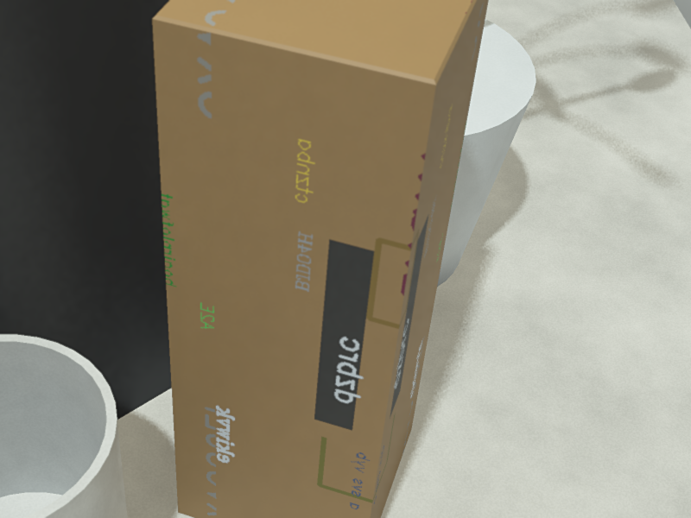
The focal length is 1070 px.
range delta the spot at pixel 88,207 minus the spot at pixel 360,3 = 8 centimeters
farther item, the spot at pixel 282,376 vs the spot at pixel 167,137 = the spot at pixel 282,376
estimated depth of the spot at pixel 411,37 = 26 centimeters
